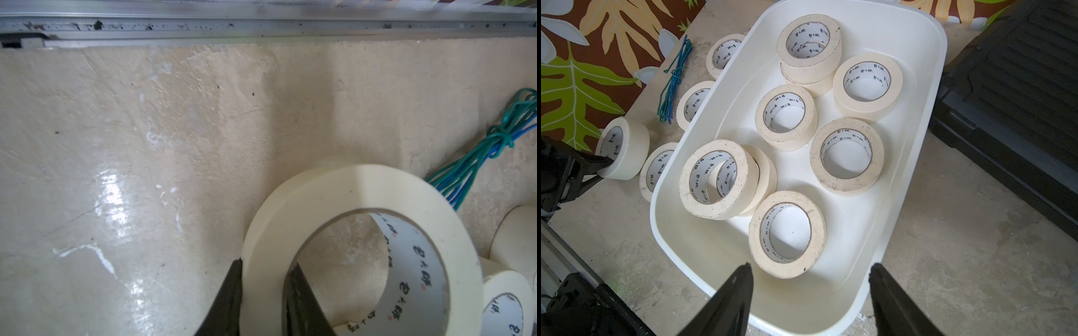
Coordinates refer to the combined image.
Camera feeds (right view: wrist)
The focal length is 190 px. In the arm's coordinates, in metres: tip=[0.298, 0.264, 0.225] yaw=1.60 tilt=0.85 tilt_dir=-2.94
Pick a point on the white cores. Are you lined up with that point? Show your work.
White cores: pixel (860, 70)
Where the gripper would land if lowered straight down: (834, 255)
Offset right in the picture ~ 0.064 m
Offset up in the picture ~ 0.304 m
Picture right, in the arm's axes = (cos(yaw), sin(yaw)) = (cos(1.60), sin(1.60)) = (-0.029, 1.000)
Picture up, in the arm's axes = (-sin(yaw), cos(yaw)) = (-1.000, -0.029)
Move = offset right * picture right + offset up * picture up = 0.064 * (-0.029, 1.000) + 0.304 * (-1.000, -0.029) = (-0.306, 0.055) m
Target = tip + move = (0.298, 0.264) + (-0.306, 0.055) = (-0.008, 0.319) m
Distance to move = sqrt((-0.306)**2 + 0.055**2) = 0.311 m
Lined up (within 0.02 m)? 0.311 >= 0.02, so no
